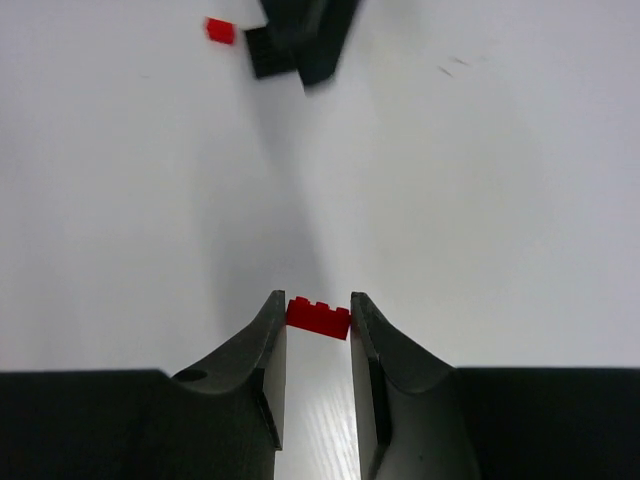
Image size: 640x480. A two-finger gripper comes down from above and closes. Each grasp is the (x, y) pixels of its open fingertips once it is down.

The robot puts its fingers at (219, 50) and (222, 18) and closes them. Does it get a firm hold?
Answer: Yes

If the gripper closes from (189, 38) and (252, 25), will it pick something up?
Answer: Yes

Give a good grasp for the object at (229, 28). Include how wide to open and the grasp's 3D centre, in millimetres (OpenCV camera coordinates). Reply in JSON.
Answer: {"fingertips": [[219, 52], [223, 17]], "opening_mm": 35, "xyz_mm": [-91, -182, 337]}

